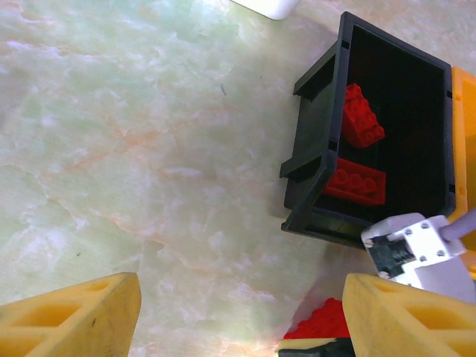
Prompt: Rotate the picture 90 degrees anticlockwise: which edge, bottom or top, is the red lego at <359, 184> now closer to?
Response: top

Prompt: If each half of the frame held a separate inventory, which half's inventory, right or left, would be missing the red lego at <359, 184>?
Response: left

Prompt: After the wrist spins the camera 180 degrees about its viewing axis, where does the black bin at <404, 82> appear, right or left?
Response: left

